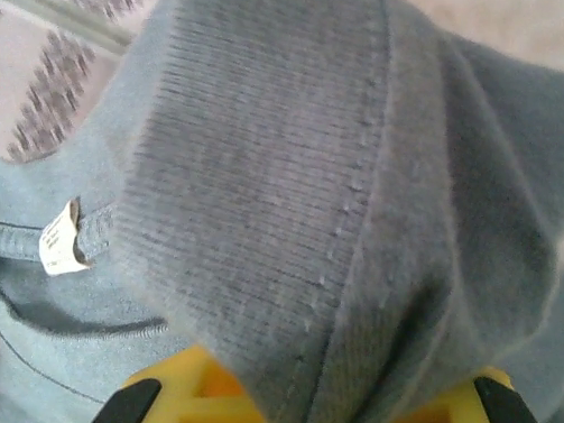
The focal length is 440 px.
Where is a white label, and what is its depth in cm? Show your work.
Location: (57, 253)
Edges: (56, 217), (66, 273)
Size in the image = sqrt((66 - 56)**2 + (273 - 217)**2) = 57 px
True size ~ 1.5 cm
Distance from the camera = focal length * true size / size in the image = 440 * 1.5 / 57 = 11.6 cm
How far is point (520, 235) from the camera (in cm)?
6.8
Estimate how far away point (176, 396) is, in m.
0.059
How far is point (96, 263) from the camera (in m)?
0.110
